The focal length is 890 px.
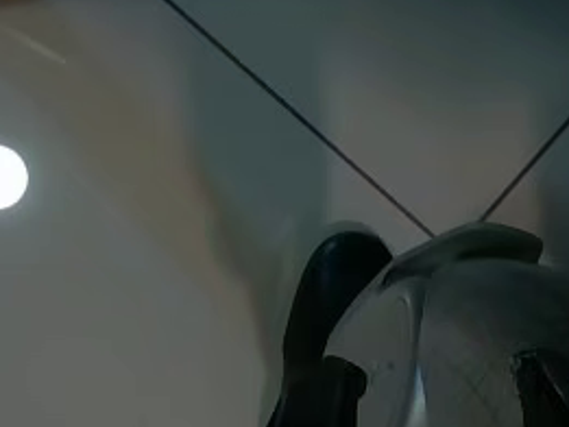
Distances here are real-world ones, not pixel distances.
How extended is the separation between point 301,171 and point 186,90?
96mm

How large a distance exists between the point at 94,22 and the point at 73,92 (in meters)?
0.049

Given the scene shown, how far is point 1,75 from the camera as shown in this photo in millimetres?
613

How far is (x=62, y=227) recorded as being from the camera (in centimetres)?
62.0

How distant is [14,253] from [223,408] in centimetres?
18.1

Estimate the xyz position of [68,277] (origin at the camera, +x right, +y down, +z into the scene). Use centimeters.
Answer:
(-14.8, 4.5, 62.2)

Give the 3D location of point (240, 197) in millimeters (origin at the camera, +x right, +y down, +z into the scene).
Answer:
(-28, -11, 617)

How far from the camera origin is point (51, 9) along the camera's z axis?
2.004 ft

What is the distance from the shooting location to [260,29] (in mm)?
607

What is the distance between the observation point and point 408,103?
2.022ft

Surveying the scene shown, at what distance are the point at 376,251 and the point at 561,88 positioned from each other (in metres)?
0.171

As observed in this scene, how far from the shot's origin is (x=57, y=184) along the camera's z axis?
2.026ft

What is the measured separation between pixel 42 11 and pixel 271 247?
0.719 feet

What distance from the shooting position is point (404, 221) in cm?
62.4

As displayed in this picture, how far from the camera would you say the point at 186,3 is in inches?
23.87

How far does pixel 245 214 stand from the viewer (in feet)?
2.027

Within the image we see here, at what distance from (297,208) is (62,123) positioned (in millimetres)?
169

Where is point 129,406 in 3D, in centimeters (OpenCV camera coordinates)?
(-10.9, 13.8, 63.0)
